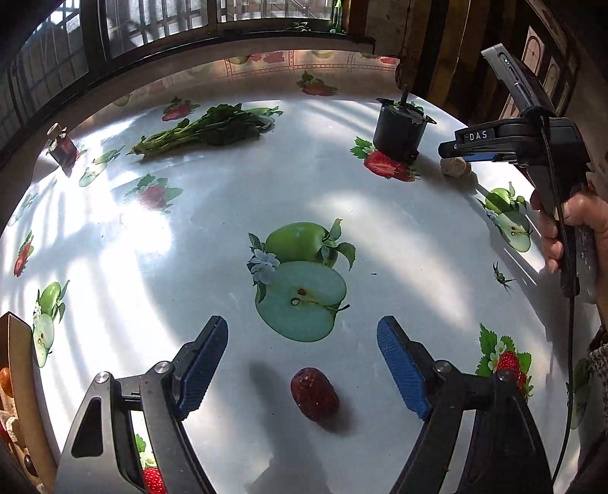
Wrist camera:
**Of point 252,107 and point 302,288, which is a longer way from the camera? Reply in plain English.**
Of point 252,107 and point 302,288, the more remote from the camera is point 252,107.

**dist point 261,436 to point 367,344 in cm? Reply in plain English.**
In the real scene, point 261,436 and point 367,344 are separated by 8.5 cm, point to point.

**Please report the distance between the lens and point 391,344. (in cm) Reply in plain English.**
The depth of point 391,344 is 9.0 cm.

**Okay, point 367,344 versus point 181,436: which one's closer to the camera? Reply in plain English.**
Depth-wise, of point 367,344 and point 181,436, the nearer is point 181,436.

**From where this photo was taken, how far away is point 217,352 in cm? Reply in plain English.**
Point 217,352 lies at roughly 9.5 cm from the camera.

